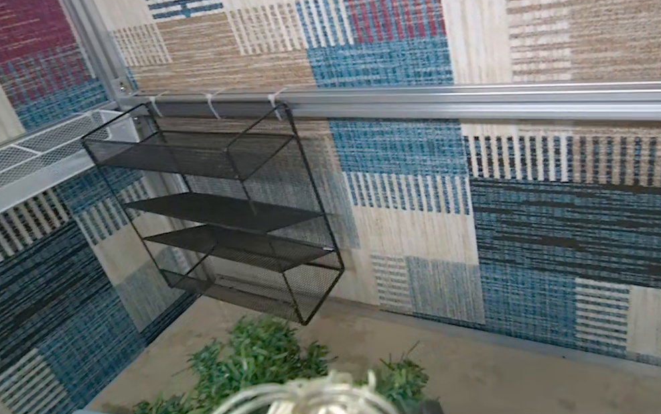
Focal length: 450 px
Q1. If I'm looking through this camera, how far away is point [416, 25] (cm)?
A1. Roughly 53.8 centimeters.

Q2. What's the spatial distance between point [432, 20] and point [388, 3] (cm)?
A2. Roughly 6.0 centimeters.

Q3. Depth estimate for point [595, 176], please. (in cm)
A3. Roughly 52.1 centimeters.

